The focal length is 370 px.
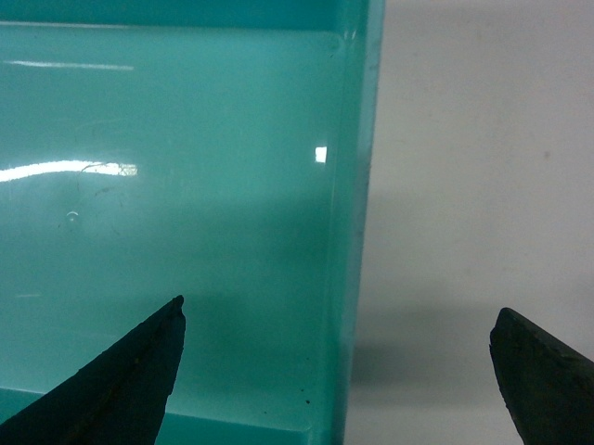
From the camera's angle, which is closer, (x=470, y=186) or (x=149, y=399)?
(x=149, y=399)

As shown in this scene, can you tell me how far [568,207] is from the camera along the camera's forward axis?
17.6cm

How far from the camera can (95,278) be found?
8.02 inches

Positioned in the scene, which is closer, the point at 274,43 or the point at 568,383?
the point at 568,383

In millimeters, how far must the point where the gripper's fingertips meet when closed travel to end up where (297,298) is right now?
90

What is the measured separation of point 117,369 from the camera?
0.239ft

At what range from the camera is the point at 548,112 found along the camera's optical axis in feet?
0.570

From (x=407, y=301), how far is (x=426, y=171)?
6.6cm

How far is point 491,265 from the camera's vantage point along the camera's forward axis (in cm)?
18.2

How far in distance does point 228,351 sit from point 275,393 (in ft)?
0.109

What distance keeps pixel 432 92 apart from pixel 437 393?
152mm

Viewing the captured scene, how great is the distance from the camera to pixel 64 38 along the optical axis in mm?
194

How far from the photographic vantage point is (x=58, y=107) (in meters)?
0.197

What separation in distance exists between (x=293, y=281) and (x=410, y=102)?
106 mm

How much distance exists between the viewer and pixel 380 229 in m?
0.187

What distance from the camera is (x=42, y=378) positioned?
0.710 ft

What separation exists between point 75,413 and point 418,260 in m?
0.157

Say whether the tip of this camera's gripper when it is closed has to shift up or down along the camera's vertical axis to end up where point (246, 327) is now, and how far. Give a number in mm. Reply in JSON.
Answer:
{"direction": "down", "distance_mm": 28}

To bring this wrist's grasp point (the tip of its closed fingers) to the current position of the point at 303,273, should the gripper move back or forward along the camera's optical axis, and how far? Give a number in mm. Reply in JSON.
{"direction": "forward", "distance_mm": 87}

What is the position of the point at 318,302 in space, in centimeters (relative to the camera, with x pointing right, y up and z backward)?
(0.8, -3.7, -18.8)

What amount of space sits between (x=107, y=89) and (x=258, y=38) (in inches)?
3.30

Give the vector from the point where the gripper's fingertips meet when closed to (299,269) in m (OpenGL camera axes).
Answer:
(-0.011, 0.003, -0.087)

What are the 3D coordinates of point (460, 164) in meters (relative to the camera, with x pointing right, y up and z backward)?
(0.077, 0.032, -0.180)

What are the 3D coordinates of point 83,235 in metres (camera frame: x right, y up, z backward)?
(-0.120, -0.003, -0.202)

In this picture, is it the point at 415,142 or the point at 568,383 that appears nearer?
the point at 568,383
